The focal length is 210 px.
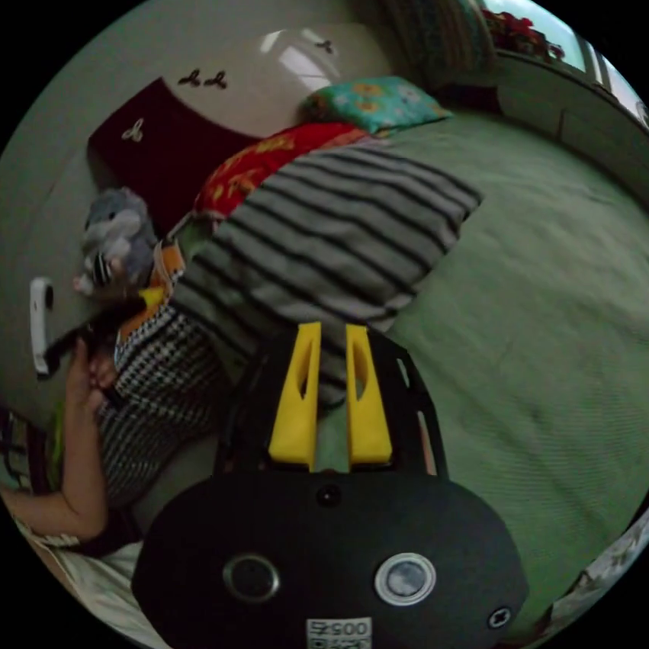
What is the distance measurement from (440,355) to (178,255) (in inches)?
33.69

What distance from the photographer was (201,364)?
0.690 meters

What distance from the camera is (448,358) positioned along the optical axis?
230 mm

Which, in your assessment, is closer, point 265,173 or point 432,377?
point 432,377

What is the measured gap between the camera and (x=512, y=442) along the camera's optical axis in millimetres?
157

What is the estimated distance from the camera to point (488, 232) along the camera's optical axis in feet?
1.004

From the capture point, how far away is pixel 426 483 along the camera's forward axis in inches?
1.66

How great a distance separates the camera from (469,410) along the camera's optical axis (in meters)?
0.196

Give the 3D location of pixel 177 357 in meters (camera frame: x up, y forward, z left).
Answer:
(-0.108, 0.637, 0.513)

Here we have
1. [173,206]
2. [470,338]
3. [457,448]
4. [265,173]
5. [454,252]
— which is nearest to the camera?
[457,448]

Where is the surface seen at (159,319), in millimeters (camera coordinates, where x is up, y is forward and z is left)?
(21, 550, 511)

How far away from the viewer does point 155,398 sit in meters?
0.645

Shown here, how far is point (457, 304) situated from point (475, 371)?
0.304 ft

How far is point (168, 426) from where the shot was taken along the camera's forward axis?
73.1 cm

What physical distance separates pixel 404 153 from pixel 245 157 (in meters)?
0.535

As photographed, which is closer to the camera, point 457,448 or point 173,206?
point 457,448

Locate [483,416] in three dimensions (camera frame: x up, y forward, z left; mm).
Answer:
(-103, 186, -180)

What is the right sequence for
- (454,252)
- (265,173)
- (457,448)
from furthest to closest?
(265,173), (454,252), (457,448)

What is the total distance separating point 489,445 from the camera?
0.550 ft

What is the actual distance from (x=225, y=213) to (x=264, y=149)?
0.280 meters

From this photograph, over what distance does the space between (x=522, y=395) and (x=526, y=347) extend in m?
0.062

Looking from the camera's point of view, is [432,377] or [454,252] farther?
[454,252]

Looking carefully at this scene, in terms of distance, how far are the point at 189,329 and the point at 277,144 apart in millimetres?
677
